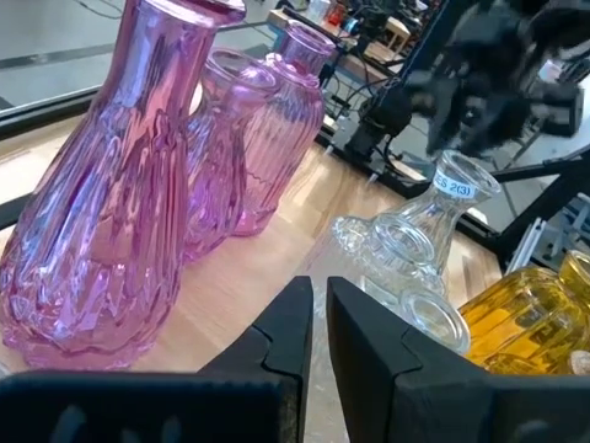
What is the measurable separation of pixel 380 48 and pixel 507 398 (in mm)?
2357

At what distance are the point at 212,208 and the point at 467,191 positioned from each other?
131 millimetres

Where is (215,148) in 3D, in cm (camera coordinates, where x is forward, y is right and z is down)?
(19.2, -3.8, -3.5)

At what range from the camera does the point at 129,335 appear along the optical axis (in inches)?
6.01

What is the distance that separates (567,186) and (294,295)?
2.751 ft

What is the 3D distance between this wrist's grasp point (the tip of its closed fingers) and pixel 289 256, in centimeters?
16.6

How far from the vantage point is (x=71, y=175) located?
0.121 m

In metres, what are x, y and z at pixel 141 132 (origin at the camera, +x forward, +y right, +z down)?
(0.116, -0.045, -0.026)

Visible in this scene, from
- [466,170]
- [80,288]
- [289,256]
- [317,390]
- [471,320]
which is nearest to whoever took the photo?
[80,288]

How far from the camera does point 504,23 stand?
39.1cm

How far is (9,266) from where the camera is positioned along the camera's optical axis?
13.8 centimetres

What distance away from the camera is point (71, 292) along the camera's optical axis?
13.5 centimetres

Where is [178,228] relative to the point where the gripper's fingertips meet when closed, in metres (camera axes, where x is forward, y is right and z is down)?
(0.037, -0.051, -0.017)

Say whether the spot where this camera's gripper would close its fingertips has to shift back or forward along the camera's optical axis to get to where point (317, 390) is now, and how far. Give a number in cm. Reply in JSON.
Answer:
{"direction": "forward", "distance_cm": 4.8}

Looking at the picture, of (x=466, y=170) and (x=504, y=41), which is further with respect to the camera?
(x=504, y=41)

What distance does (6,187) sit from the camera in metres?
0.385

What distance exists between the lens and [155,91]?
0.365 feet

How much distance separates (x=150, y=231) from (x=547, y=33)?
44.5 centimetres

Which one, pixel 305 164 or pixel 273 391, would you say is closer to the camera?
pixel 273 391

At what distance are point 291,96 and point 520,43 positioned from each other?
0.998 feet

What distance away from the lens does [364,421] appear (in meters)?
0.073

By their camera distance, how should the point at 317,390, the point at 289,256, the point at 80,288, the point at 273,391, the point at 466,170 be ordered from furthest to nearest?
the point at 289,256
the point at 466,170
the point at 317,390
the point at 80,288
the point at 273,391

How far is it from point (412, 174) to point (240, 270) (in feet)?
2.482

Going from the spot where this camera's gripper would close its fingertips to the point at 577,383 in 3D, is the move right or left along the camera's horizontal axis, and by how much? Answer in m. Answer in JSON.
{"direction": "right", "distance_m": 0.018}

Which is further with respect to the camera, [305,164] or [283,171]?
[305,164]

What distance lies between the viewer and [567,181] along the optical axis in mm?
749

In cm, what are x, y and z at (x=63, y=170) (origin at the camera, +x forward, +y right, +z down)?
(12.3, -7.3, -1.6)
